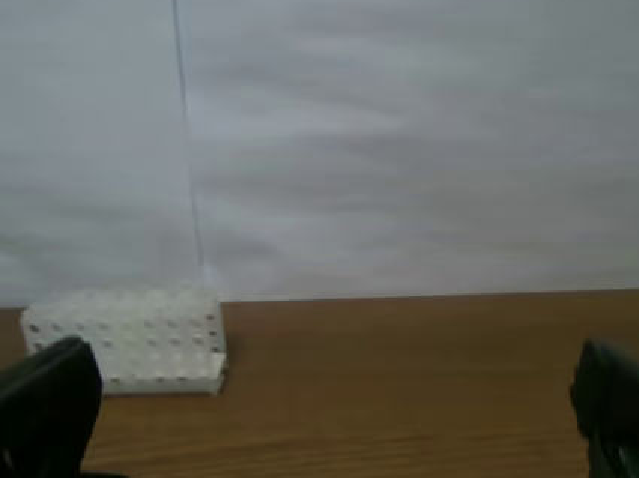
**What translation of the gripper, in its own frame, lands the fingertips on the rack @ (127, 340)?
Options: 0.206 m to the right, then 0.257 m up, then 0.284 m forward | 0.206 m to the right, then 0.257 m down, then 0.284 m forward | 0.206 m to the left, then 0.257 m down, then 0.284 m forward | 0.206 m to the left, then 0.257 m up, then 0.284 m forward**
0.206 m to the left, then 0.257 m down, then 0.284 m forward

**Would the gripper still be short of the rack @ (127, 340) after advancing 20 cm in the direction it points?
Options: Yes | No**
Yes

